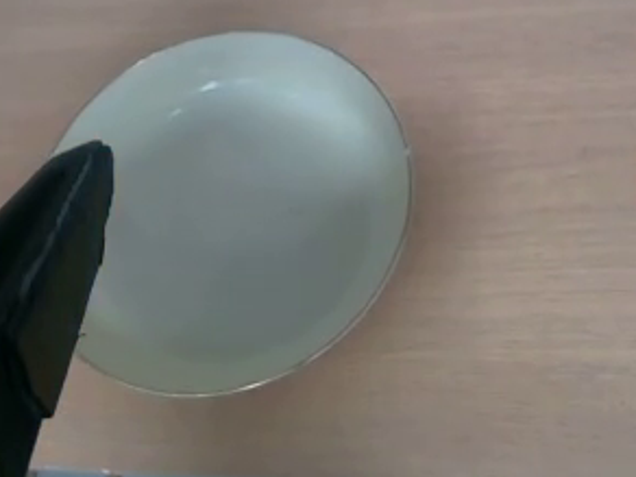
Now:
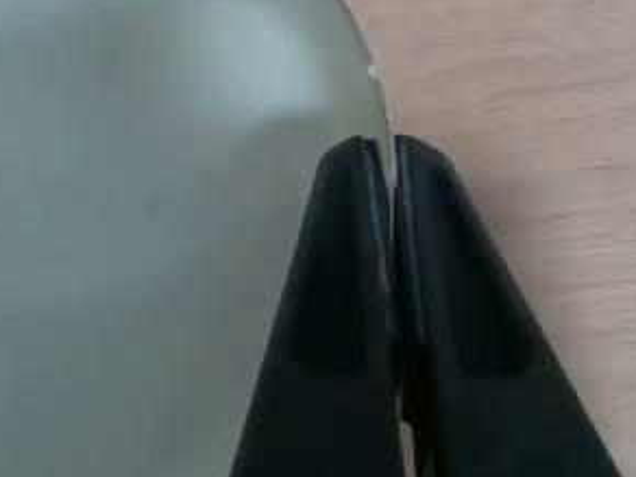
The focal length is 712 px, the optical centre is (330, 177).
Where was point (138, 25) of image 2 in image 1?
[297, 127]
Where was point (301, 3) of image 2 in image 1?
[382, 118]
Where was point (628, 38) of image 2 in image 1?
[559, 142]
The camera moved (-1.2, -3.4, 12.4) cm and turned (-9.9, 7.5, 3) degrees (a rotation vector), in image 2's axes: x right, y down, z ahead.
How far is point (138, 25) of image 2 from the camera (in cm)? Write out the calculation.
In image 1: (297, 127)
Lens distortion: small
With the camera's turn undone = (297, 127) rotated by (9.9, -7.5, -3) degrees = (194, 3)
Disparity in x = 194 - 138 = 56 px
Pixels from centre = 194 - 330 = -136 px
Depth = (focal length · move right - pixels from centre · move ahead) / disparity = (712 · (-1.2) - (-136) · 12.4) / 56 = (-854.4 - (-1686.4)) / 56 = 832 / 56 = 14.9 cm
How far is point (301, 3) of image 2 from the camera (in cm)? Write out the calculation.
In image 1: (382, 118)
Lens distortion: small
With the camera's turn undone = (382, 118) rotated by (9.9, -7.5, -3) degrees = (282, -9)
Disparity in x = 282 - 301 = -19 px
Pixels from centre = 282 - 330 = -48 px
Depth = (focal length · move right - pixels from centre · move ahead) / disparity = (712 · (-1.2) - (-48) · 12.4) / (-19) = (-854.4 - (-595.2)) / (-19) = -259.2 / (-19) = 13.6 cm
